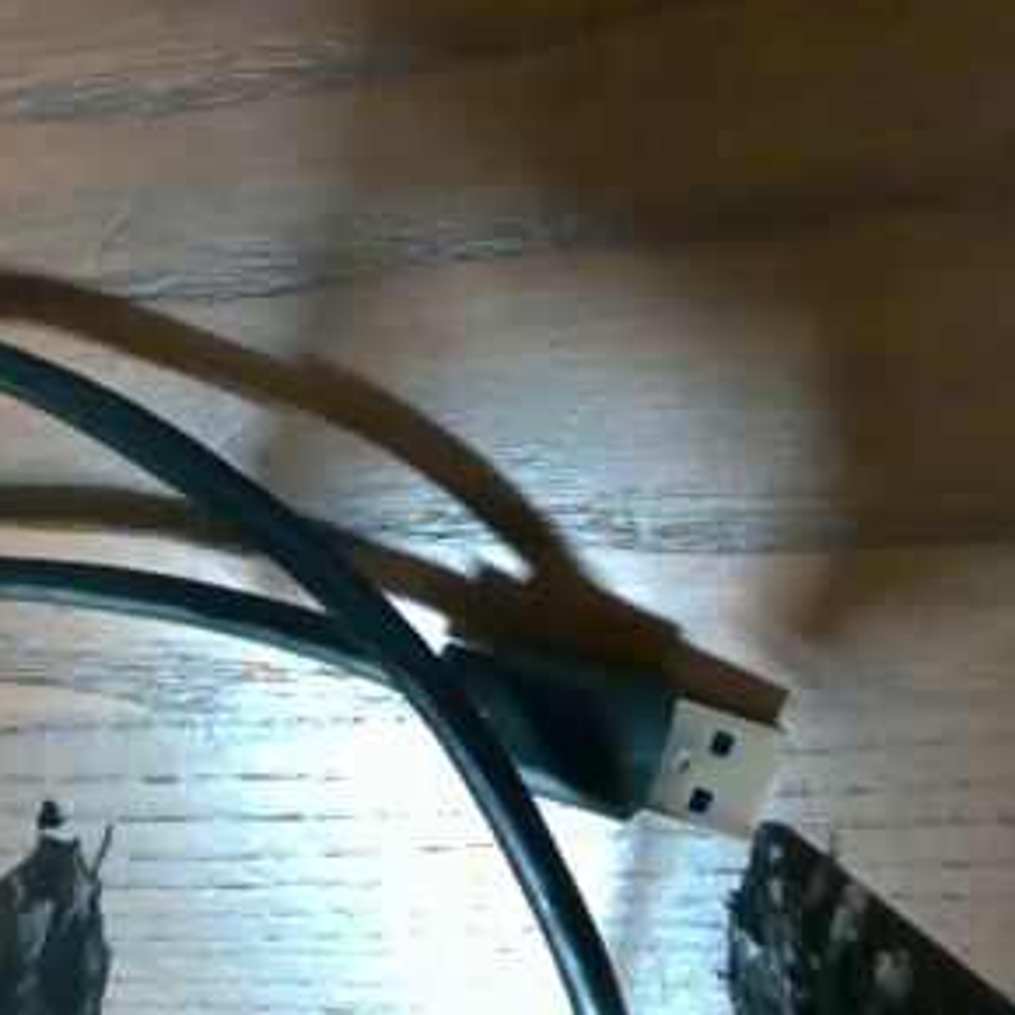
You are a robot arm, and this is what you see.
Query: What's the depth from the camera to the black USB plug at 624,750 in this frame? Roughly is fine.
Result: Around 11 cm.
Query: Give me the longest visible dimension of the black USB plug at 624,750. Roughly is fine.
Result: Around 3 cm.
